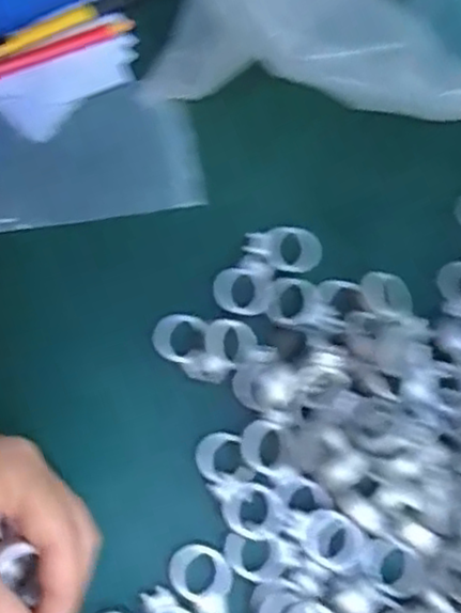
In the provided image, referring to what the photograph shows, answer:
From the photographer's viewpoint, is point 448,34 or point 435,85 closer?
point 435,85

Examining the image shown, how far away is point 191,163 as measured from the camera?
41.0 cm

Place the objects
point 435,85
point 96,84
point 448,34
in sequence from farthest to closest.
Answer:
point 96,84, point 448,34, point 435,85

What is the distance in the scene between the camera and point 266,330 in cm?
39.1

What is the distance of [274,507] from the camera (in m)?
0.36

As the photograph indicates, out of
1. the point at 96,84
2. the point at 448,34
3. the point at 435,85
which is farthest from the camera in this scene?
the point at 96,84

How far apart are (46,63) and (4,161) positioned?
67 millimetres

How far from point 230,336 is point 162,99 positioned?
0.480ft

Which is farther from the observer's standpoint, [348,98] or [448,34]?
[448,34]

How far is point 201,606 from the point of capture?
349 millimetres

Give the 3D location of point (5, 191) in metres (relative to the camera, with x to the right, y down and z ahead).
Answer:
(-0.127, -0.065, 0.389)

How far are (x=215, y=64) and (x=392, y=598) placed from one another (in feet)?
0.96

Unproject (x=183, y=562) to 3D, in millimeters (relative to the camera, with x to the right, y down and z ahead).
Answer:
(-24, 124, 353)

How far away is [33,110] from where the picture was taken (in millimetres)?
401

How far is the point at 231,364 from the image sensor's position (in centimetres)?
37.5

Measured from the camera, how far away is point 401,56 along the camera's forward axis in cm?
30.4

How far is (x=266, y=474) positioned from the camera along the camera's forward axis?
36.2 centimetres

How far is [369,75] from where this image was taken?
1.018ft

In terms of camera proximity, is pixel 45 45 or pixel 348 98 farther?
pixel 45 45

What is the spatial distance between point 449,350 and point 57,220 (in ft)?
0.73

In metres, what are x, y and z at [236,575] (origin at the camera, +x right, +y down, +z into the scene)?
(0.002, 0.130, 0.355)

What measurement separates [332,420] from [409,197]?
0.15 metres

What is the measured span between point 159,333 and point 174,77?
151 mm
